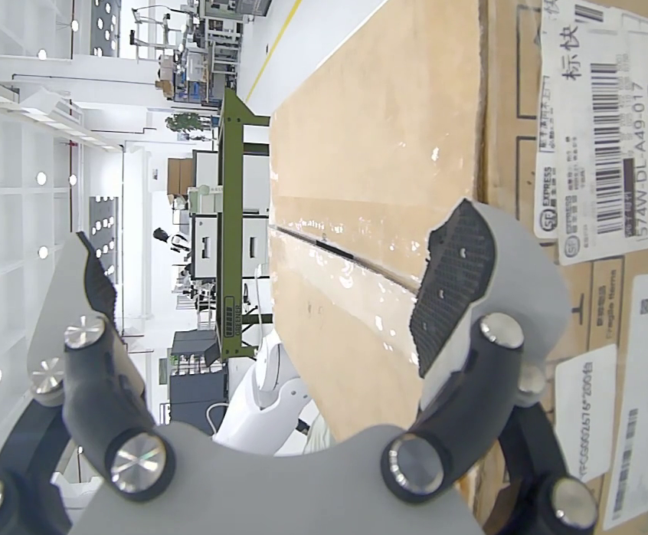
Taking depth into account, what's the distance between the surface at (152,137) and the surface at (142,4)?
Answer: about 2.02m
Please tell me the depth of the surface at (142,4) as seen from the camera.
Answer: about 4.70m
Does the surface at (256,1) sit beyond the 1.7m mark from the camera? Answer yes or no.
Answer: yes
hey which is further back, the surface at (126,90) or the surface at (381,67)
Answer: the surface at (126,90)
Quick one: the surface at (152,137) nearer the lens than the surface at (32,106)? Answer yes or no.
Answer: no
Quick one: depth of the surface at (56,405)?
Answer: about 0.07m
